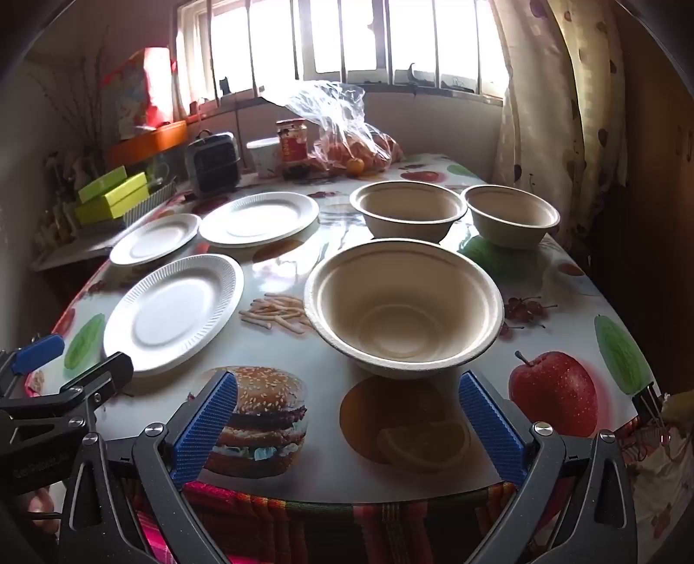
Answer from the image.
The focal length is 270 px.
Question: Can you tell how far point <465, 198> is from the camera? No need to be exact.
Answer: Somewhere near 28 centimetres.

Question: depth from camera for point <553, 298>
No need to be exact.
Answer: Estimated at 21 centimetres.

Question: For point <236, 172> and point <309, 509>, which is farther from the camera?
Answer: point <236, 172>

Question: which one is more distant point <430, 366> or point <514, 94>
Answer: Point <514, 94>.

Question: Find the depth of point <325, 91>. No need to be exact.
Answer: About 49 centimetres.

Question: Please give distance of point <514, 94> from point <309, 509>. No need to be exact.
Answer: approx 76 centimetres

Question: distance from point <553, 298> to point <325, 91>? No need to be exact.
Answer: That's roughly 61 centimetres.

